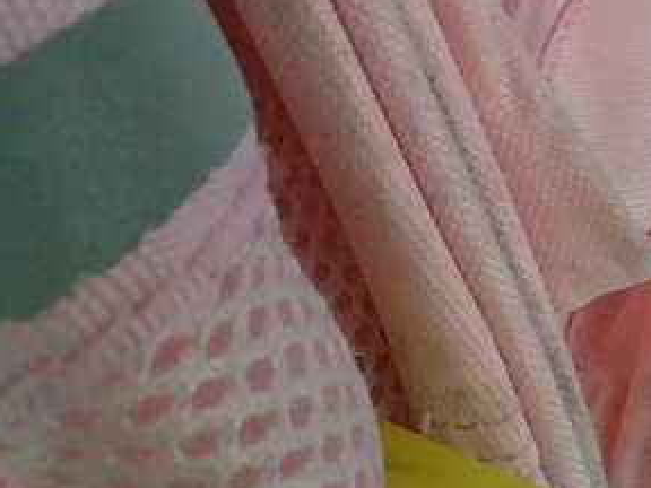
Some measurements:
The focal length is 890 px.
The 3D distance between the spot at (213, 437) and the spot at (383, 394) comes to 42 mm.
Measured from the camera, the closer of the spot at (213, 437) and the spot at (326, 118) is the spot at (213, 437).
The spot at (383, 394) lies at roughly 96 mm from the camera.
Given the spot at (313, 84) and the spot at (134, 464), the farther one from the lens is the spot at (313, 84).
